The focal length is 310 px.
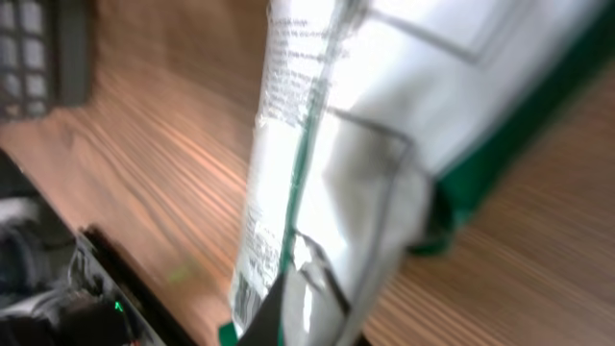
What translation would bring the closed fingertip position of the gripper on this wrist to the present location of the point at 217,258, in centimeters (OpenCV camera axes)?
(-8.1, 4.5, 19.6)

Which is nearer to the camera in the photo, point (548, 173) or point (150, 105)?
point (548, 173)

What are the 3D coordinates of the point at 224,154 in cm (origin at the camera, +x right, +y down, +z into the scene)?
(-6.6, -1.5, 25.7)

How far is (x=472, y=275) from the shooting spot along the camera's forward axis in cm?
16.4

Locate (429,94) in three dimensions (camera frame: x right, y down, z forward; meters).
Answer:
(0.060, -0.037, 0.149)

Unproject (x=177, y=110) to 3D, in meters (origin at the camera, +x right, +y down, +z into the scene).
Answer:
(-0.116, -0.057, 0.283)

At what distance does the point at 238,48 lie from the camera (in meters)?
0.228

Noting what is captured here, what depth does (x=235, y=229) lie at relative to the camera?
0.267 m

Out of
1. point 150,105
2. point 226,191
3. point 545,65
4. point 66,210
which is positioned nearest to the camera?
point 545,65

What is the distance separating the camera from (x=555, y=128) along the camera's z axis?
0.436 ft

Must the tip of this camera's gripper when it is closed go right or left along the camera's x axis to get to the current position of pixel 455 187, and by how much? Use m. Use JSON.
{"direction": "right", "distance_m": 0.075}

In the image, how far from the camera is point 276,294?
7.5 centimetres

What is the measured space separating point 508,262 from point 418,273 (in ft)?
0.154

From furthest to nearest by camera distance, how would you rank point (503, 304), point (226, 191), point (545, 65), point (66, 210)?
point (66, 210) → point (226, 191) → point (503, 304) → point (545, 65)

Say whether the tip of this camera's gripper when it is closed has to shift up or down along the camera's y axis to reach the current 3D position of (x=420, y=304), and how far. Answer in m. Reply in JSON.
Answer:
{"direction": "down", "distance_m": 0.043}

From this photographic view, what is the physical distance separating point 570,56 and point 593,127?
0.100 feet

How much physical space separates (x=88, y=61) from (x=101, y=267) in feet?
0.827

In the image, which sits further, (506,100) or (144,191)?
(144,191)

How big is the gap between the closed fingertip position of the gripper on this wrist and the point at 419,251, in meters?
0.106

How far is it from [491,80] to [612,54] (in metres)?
0.040

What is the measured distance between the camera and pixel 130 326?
35.8cm

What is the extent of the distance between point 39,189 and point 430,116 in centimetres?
68.8

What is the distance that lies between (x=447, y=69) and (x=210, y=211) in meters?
0.221

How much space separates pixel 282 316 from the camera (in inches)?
2.57

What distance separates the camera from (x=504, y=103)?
13.7 cm

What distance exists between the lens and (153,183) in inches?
13.08

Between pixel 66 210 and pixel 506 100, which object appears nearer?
pixel 506 100
